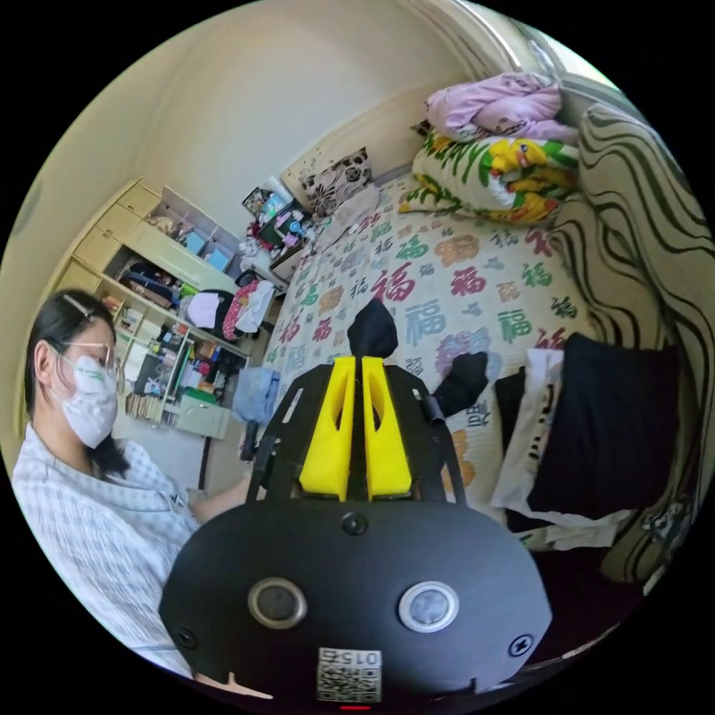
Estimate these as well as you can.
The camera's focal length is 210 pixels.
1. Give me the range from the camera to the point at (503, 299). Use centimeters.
46.0 centimeters
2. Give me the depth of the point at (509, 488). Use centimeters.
28.0 centimeters
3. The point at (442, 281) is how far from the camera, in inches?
23.3 inches
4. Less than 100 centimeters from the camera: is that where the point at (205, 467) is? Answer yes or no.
no
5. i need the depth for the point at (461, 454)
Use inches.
15.7 inches
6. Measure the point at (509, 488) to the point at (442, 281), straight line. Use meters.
0.570 meters
